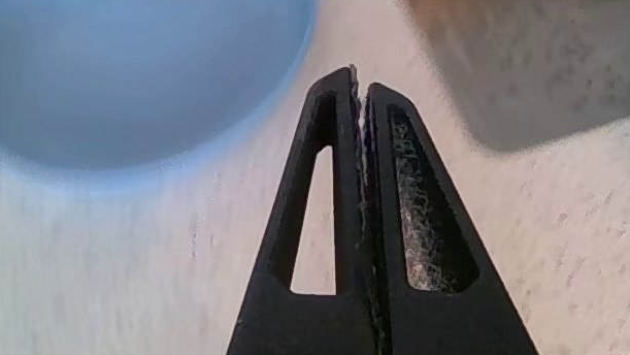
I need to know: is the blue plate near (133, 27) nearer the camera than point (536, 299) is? no
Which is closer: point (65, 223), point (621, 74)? Closer: point (65, 223)
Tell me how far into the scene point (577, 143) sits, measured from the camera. Point (577, 143) sits about 32 cm away.
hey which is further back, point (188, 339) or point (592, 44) Farther: point (592, 44)
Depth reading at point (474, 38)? 65 cm.
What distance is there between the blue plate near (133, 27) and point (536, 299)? I'd say 26 cm.
